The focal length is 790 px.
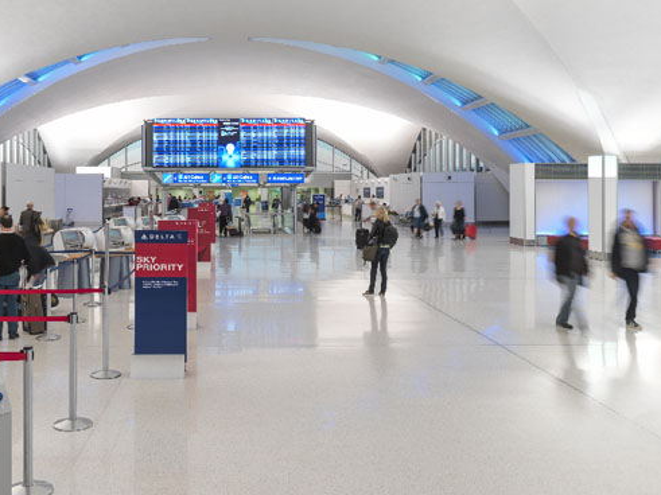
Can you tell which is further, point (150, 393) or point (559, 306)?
point (559, 306)

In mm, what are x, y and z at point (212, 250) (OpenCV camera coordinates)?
(-3295, 75, 21582)

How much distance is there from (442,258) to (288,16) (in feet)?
28.1

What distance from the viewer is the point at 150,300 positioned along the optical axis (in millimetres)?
7901

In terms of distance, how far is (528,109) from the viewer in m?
26.8

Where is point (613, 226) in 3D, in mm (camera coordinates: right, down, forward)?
(7654, -668, 22715)

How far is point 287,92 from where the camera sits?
43761 mm

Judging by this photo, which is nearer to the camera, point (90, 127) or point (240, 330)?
point (240, 330)

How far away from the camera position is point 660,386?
785 centimetres

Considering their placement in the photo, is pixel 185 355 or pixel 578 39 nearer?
pixel 185 355

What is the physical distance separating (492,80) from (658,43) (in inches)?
213

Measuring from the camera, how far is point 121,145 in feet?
199

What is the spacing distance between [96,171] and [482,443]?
1130 inches

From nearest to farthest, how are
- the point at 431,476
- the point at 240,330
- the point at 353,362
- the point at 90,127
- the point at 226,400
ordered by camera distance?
the point at 431,476, the point at 226,400, the point at 353,362, the point at 240,330, the point at 90,127

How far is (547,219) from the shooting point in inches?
1074

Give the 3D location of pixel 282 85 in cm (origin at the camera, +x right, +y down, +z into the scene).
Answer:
(-263, -873, 4150)

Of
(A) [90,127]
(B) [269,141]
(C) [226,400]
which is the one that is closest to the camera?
(C) [226,400]

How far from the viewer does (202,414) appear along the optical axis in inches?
258

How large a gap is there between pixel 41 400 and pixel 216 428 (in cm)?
176

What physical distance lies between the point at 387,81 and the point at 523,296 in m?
23.7

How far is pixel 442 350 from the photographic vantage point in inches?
369

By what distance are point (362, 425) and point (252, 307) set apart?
21.3ft

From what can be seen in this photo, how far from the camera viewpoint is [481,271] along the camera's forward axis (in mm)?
19004
